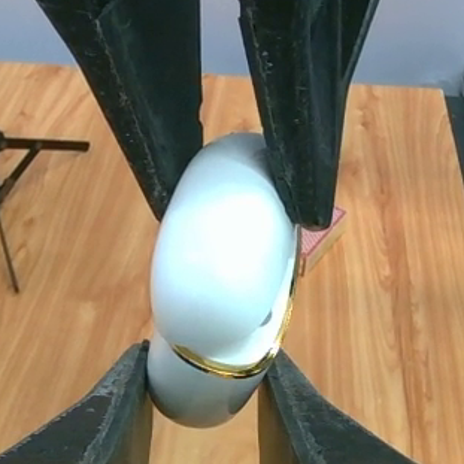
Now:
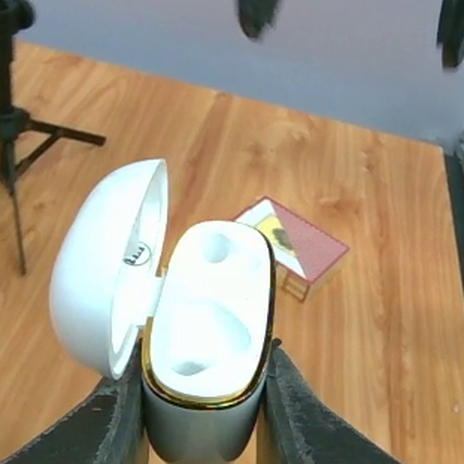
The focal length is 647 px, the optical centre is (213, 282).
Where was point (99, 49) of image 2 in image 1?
hidden
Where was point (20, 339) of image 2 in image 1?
[18, 357]
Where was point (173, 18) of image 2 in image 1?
hidden
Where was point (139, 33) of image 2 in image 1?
hidden
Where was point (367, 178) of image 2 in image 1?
[363, 135]
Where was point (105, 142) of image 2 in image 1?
[89, 147]
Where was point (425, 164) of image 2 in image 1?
[426, 110]
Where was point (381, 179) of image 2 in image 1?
[378, 134]
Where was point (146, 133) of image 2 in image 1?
hidden
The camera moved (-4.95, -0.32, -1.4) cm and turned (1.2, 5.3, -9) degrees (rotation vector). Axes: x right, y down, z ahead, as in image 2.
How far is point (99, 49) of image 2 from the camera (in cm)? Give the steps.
In image 1: hidden, so can't triangulate
Depth ≈ 77.6 cm
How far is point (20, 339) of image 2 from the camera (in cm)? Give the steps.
In image 1: (18, 357)
Lens distortion: small
Corrected for the turn = (18, 357) rotated by (-1.2, -5.3, 9) degrees = (-61, 336)
Shift in x = -61 − 20 = -81 px
Pixels from centre = -61 − 213 = -274 px
Depth = (focal length × move right − pixels from centre × move ahead) / shift = (647 × (-4.95) − (-274) × (-1.4)) / (-81) = (-3202.65 − 383.6) / (-81) = -3586.25 / (-81) = 44.3 cm
